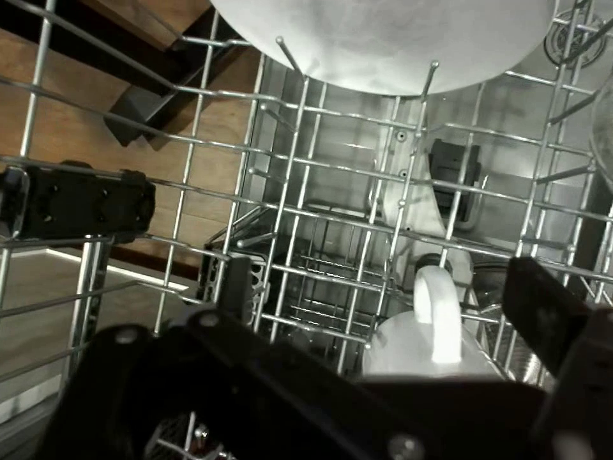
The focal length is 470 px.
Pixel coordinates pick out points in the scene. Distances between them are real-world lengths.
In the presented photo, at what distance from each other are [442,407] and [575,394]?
0.075 feet

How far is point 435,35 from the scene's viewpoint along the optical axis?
0.287 meters

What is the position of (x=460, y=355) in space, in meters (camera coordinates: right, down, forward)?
(0.080, 0.065, 0.246)

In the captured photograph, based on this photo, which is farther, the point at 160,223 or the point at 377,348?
the point at 160,223

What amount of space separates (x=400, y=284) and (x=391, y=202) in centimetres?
6.7

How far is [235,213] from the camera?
0.372 meters

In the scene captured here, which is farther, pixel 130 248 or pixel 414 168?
pixel 130 248

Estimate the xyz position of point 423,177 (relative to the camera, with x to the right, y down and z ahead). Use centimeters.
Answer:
(9.5, -4.3, 38.5)

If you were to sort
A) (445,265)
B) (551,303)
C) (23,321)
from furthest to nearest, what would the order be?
1. (23,321)
2. (445,265)
3. (551,303)

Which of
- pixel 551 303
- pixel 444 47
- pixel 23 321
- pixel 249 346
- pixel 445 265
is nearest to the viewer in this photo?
pixel 249 346

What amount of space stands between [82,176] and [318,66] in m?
0.183

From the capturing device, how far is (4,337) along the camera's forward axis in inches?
19.87

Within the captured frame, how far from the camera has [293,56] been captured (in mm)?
340

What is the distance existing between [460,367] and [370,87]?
21.7 cm

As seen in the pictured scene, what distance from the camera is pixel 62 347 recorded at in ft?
1.668

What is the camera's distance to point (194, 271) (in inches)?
40.55

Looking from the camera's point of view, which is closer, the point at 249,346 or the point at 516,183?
the point at 249,346

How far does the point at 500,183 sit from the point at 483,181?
0.079 feet

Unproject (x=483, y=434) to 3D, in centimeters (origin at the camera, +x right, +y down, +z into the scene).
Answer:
(3.1, 3.6, 8.4)

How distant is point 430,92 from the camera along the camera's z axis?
0.342 m

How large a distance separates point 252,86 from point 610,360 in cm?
97.8

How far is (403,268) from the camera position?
14.93 inches

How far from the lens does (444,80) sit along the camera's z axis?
1.063 ft
